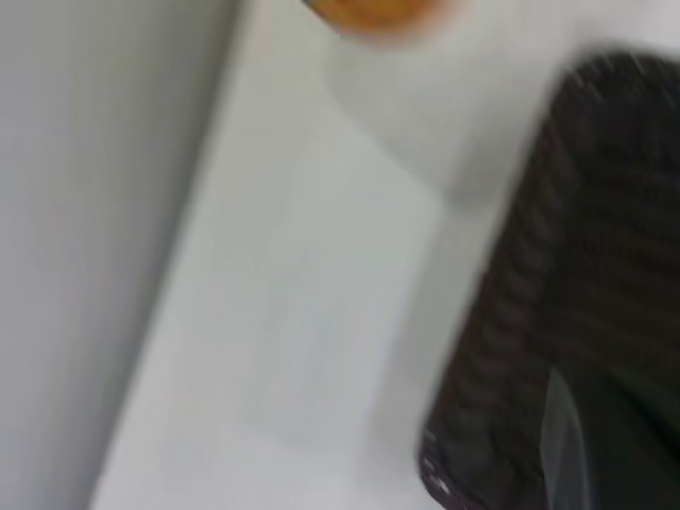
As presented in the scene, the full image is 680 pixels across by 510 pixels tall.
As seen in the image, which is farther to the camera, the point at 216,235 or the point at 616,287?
the point at 216,235

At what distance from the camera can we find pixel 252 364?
0.575m

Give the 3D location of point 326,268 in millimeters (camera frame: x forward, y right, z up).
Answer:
(562, -18, -5)

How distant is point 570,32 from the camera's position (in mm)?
515

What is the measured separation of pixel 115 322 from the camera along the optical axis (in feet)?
2.087

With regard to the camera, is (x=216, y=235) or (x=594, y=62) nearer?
(x=594, y=62)

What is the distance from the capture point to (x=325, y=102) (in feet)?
1.925

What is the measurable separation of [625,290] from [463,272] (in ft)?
0.418

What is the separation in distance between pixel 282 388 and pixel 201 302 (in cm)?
11.5

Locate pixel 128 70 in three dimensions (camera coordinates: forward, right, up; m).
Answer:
(0.567, -0.189, 0.166)

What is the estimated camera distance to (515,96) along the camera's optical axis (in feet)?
1.715

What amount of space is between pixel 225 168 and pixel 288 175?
6.8 cm

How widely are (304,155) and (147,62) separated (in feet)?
0.529

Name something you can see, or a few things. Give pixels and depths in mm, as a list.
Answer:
- black basket (574,234): 444 mm
- brown basket (595,244): 438 mm

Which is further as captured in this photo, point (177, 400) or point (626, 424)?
point (177, 400)

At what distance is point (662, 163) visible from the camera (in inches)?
16.83

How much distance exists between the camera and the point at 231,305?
0.592 m

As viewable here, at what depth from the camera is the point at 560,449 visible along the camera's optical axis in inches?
3.96
